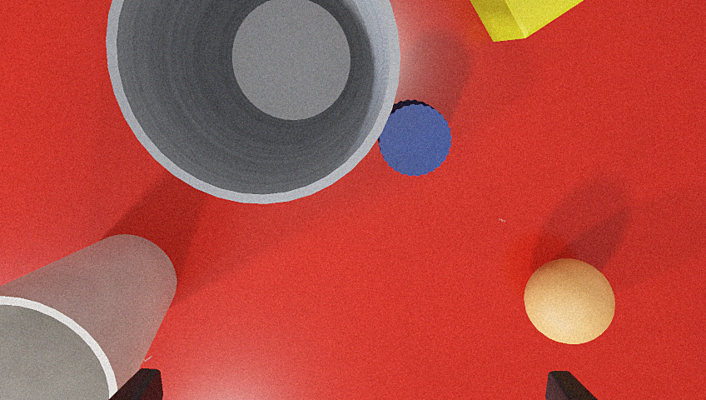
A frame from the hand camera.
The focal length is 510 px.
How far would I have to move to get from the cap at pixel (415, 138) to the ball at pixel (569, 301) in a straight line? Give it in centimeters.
9.9 cm
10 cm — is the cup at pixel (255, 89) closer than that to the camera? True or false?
false
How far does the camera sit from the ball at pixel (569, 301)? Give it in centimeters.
22.4 cm
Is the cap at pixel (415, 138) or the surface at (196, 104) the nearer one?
the surface at (196, 104)
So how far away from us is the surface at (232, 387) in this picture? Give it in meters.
0.281 m
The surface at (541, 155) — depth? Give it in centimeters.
24.4 cm
